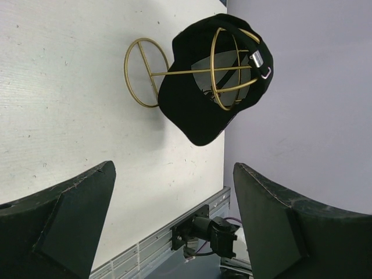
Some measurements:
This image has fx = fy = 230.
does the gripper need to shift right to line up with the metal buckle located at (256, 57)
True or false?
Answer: True.
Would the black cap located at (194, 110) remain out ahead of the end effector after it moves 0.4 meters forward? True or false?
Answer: False.
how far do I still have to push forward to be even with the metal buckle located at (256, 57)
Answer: 22.2 centimeters.
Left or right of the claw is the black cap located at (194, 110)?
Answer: Right.
